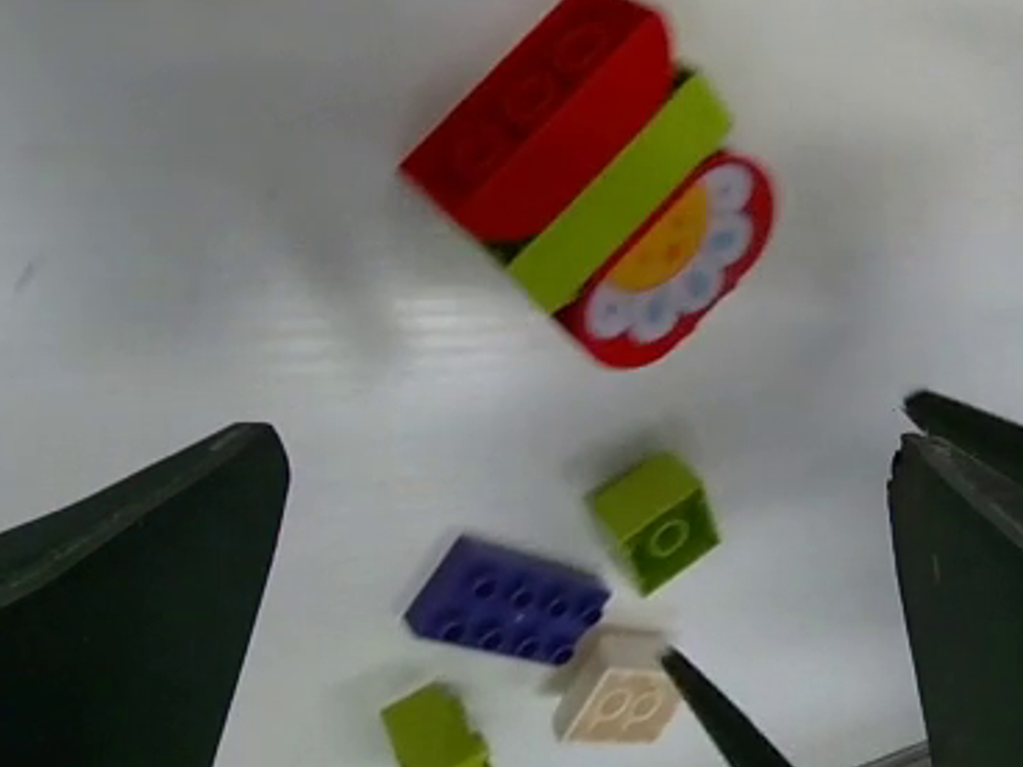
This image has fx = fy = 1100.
Prompt: Judging by the image, which way, down or up, should the small lime brick at <654, 518> go to reach the beige brick at <621, 690>?
Response: down

Prompt: Is the purple brick at <510, 601> more than 20 millimetres in width? (yes/no)
Response: yes

Prompt: I need to know whether the small lime brick at <654, 518> is too wide for fingers that open to 60 millimetres. Is it? (yes/no)
Response: no

